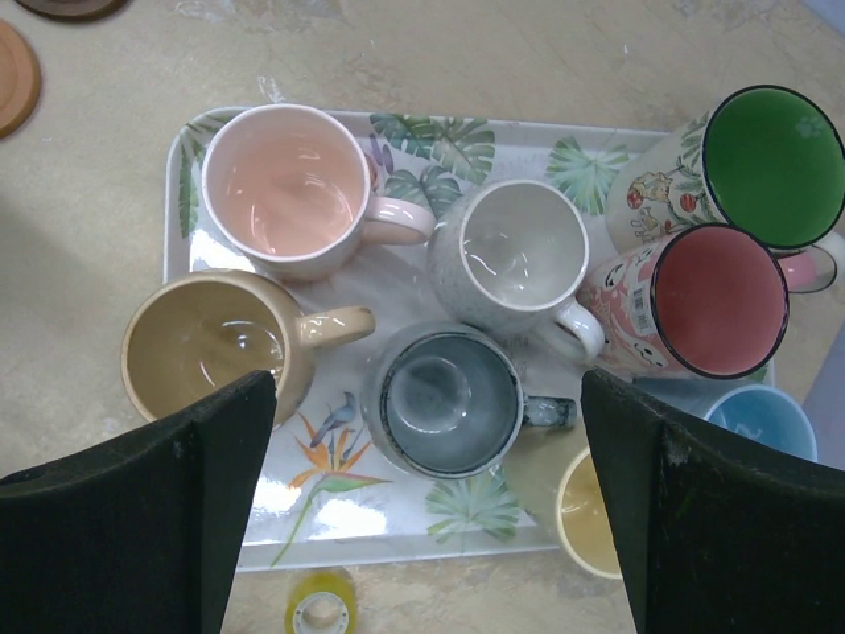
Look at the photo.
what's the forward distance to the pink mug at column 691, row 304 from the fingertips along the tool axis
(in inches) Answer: 5.9 inches
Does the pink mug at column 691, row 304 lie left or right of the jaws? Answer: Right
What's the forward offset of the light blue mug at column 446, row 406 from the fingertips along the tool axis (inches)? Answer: 4.0 inches
